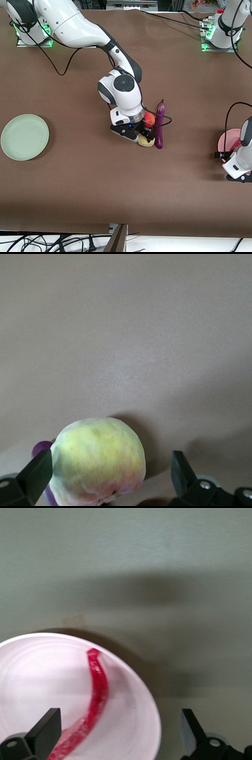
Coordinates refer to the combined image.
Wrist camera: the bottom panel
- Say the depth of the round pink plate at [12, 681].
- approximately 21.6cm
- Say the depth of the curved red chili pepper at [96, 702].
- approximately 20.9cm
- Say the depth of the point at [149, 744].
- approximately 20.5cm
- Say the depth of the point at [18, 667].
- approximately 21.0cm
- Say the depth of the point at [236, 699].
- approximately 20.2cm
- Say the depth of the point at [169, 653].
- approximately 19.7cm
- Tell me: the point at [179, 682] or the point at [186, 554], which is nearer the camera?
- the point at [186, 554]
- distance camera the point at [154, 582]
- approximately 18.0cm
